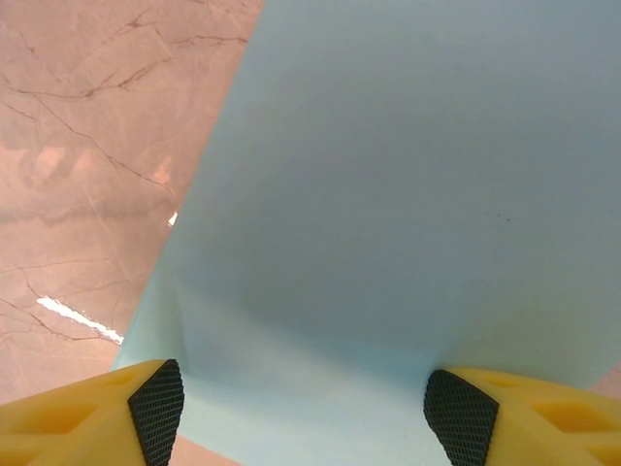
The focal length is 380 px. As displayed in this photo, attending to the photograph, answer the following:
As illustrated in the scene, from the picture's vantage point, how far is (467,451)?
7.4cm

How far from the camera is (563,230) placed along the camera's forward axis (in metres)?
0.06

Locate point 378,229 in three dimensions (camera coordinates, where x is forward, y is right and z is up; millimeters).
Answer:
(70, 13, 1)

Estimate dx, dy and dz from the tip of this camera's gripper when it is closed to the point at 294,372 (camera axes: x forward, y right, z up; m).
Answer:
(-0.008, -0.004, 0.004)

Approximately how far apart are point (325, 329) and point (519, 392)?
1.49 inches

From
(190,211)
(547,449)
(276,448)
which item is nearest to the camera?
(547,449)

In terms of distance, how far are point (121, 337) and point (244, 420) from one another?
36 mm

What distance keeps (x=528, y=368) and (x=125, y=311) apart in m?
0.09

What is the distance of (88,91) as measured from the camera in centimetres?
7.1

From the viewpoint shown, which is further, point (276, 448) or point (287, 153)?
point (276, 448)

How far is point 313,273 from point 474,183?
0.110ft

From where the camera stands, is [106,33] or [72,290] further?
[72,290]

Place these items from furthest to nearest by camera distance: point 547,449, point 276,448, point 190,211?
1. point 276,448
2. point 190,211
3. point 547,449

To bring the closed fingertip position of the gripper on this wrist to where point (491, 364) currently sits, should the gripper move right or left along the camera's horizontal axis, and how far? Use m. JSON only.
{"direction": "right", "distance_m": 0.036}

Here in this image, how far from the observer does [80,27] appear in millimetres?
68

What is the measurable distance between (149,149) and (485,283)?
68 mm

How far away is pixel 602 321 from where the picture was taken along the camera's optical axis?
0.223 ft

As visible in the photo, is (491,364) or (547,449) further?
(491,364)

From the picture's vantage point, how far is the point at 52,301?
9.1cm

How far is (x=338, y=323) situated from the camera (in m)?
0.08

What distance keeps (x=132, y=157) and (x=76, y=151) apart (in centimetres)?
1.3

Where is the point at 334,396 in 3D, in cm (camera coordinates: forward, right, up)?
(8.6, 0.6, -3.7)

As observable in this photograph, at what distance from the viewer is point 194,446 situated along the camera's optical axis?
0.336ft

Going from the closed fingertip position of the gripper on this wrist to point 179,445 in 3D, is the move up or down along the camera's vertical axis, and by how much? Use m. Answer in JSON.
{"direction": "down", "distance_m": 0.022}

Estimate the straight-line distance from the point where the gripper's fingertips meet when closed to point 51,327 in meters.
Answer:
0.07

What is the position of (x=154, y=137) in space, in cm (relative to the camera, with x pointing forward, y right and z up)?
(7.2, -2.9, 1.8)

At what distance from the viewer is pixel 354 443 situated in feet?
0.30
